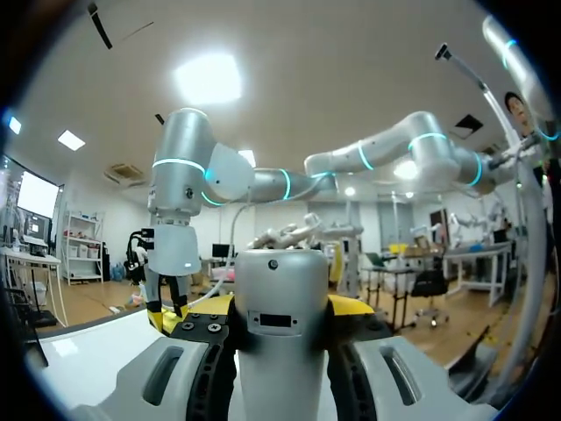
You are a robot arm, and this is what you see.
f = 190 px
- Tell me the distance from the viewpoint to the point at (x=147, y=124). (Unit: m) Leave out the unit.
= 1.872
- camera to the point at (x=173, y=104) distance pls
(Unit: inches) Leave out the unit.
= 65.7
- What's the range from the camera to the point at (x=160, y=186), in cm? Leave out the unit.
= 23.6
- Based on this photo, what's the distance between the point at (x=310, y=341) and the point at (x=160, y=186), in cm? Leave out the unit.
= 28.0
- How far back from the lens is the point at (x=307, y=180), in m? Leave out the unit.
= 0.597
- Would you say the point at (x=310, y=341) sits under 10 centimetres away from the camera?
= Yep.
